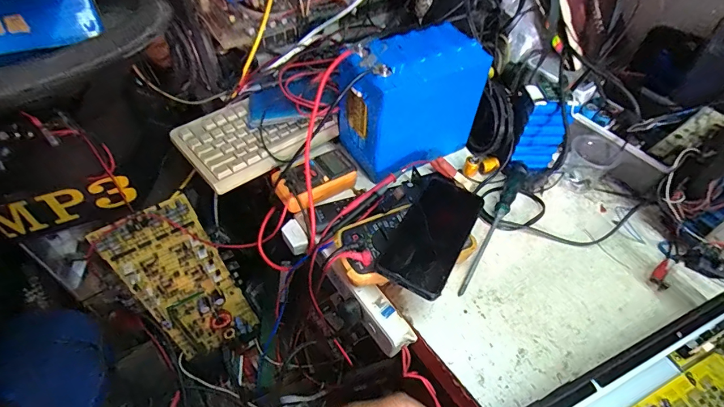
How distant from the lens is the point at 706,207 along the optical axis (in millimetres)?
488

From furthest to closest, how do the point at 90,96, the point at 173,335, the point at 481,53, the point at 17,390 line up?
1. the point at 173,335
2. the point at 17,390
3. the point at 481,53
4. the point at 90,96

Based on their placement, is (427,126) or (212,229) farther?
(212,229)

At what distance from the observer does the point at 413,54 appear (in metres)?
0.519

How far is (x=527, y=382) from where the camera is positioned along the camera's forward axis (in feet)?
1.360

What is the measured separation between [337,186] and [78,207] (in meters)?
0.387

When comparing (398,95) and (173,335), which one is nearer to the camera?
(398,95)

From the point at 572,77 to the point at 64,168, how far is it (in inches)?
28.92

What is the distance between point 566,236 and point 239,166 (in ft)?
1.537

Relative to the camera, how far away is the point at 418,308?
0.463 metres

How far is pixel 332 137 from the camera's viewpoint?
644 millimetres

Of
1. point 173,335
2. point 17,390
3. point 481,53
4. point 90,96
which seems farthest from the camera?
point 173,335

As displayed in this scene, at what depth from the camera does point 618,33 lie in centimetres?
58.0

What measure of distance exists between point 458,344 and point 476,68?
357 millimetres

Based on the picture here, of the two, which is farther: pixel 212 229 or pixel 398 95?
pixel 212 229

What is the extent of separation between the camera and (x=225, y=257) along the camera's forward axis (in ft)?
2.369

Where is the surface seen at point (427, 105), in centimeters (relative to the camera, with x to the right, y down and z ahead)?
(9.0, -13.4, 54.1)

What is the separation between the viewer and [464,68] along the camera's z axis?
520 mm

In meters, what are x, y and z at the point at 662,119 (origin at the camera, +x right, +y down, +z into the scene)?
(0.400, -0.111, 0.526)

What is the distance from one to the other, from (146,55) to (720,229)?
88.3cm

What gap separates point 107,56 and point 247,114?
0.238 m

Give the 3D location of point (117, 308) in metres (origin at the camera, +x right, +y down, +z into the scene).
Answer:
(-0.499, 0.214, 0.806)

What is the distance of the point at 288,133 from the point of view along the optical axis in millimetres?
637
